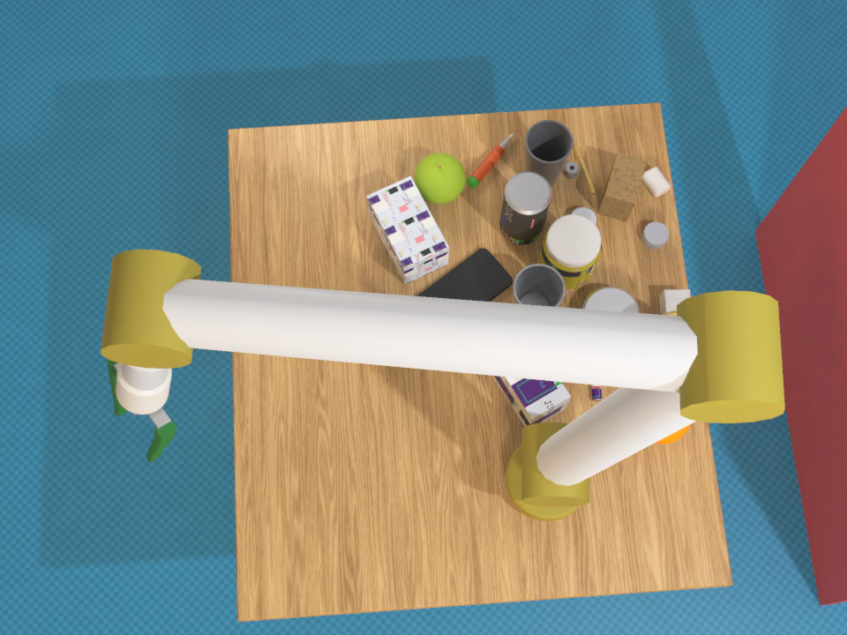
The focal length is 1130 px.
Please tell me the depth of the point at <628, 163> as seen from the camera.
5.4 feet
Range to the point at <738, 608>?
6.9 feet
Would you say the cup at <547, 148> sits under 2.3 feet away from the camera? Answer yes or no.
no
